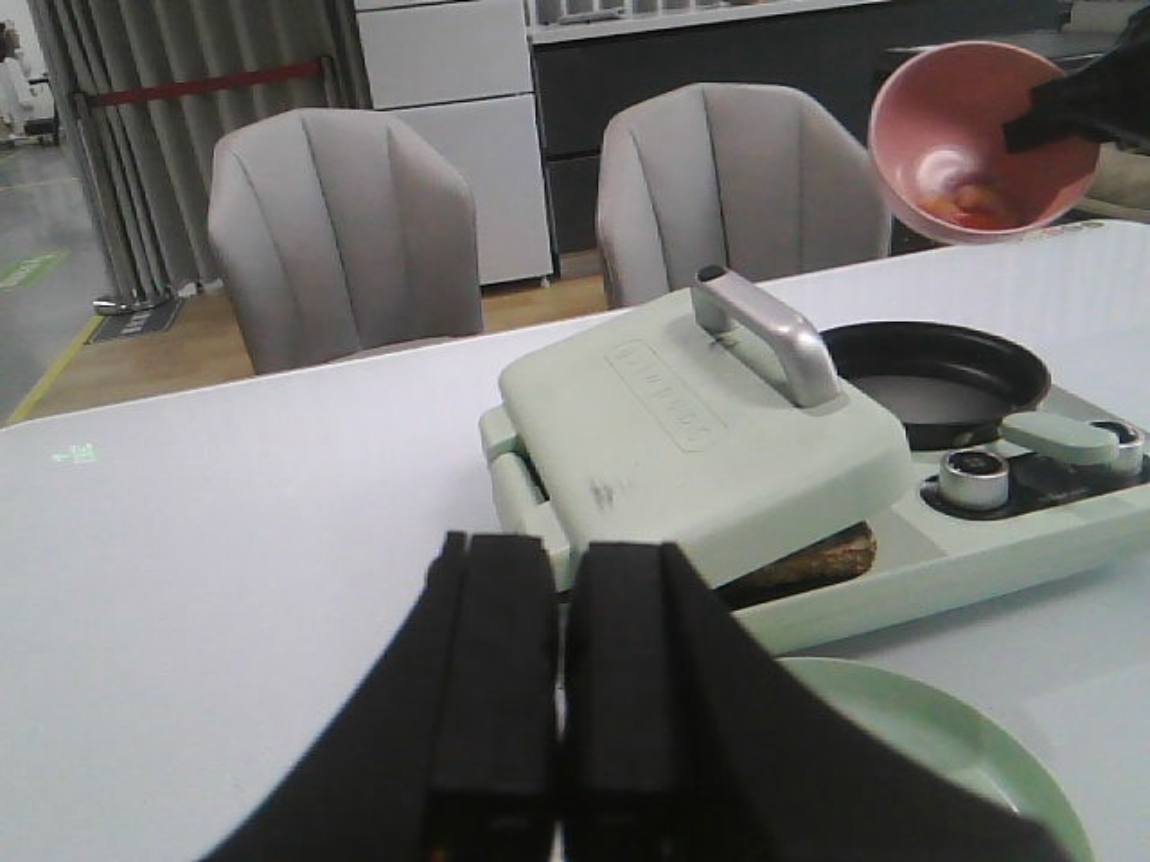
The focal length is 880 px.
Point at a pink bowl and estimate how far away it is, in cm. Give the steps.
Pixel: (940, 112)
Edge pixels: (947, 46), (1013, 234)
Apparent span = √((1013 − 947)² + (234 − 46)²) = 199 px
Real span ≈ 12.1 cm
Distance = focal length × real span / apparent span = 880 × 12.1 / 199 = 53.5 cm
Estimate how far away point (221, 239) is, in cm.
152.1
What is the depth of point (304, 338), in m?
1.69
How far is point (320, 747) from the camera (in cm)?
7.1
